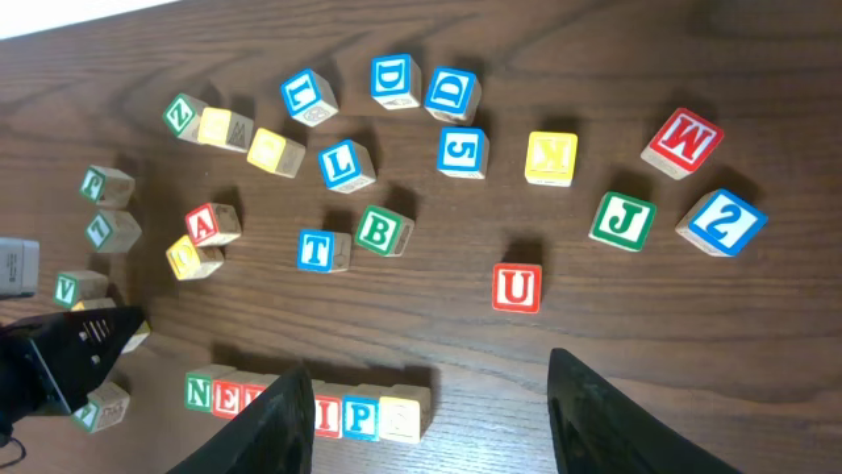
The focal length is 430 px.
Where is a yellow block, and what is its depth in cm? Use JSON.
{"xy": [550, 156], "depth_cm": 27.6}
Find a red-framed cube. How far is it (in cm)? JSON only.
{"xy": [516, 285], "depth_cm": 28.0}
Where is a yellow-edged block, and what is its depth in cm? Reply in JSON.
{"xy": [194, 262], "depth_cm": 36.7}
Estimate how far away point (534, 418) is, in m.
0.30
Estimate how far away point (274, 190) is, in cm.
37.8
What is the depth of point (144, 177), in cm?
42.8
